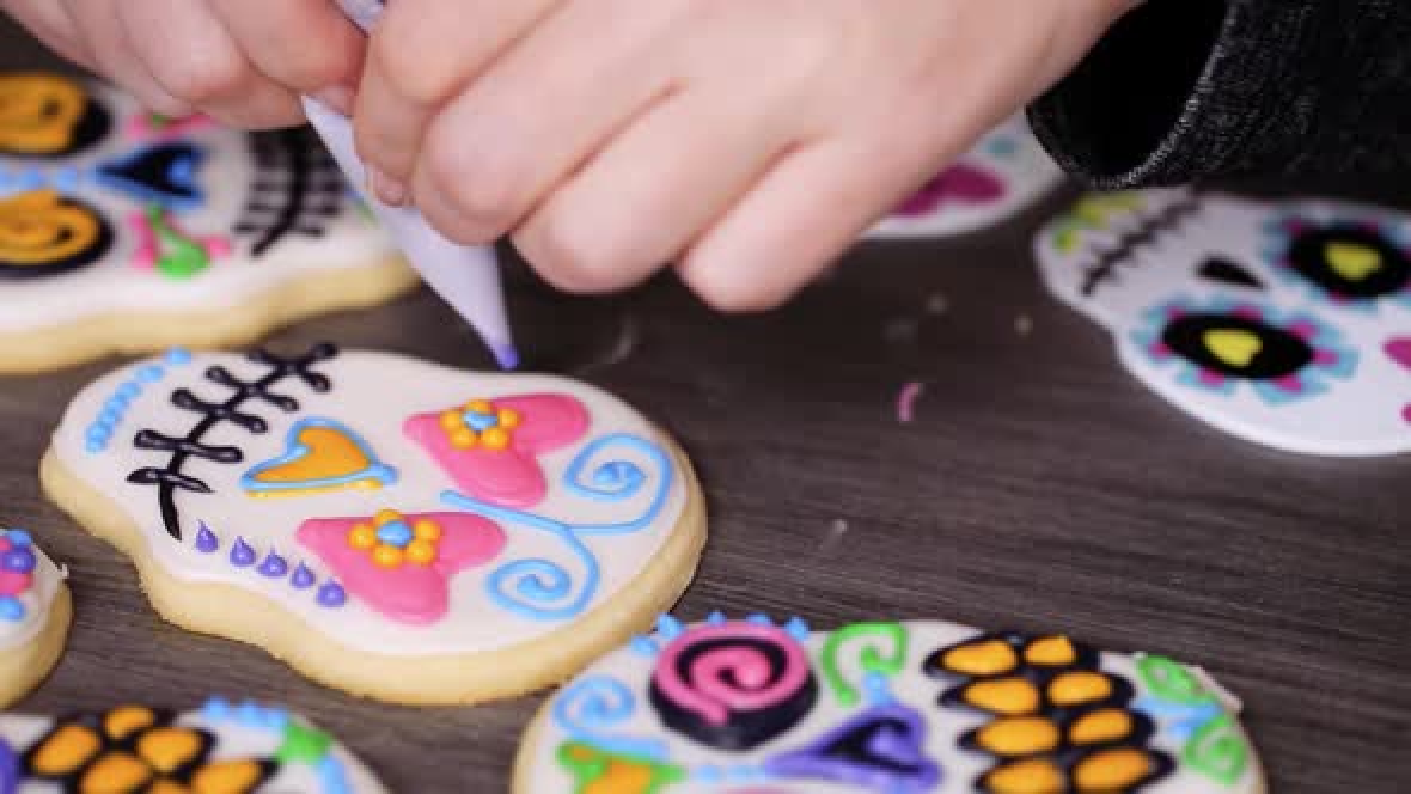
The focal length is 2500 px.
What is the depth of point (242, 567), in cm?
34.0
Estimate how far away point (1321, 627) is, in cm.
34.4
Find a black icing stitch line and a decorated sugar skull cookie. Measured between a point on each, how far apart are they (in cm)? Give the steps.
Black icing stitch line: at (214, 419), depth ≈ 36.6 cm
Decorated sugar skull cookie: at (383, 512), depth ≈ 34.6 cm
Difference in the image plane ≈ 3.0 cm
Depth difference = 36.6 - 34.6 = 2.0 cm
Distance = √(difference in the image plane² + depth difference²) = √(3.0² + 2.0²) = 3.6 cm
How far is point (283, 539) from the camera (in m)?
0.34
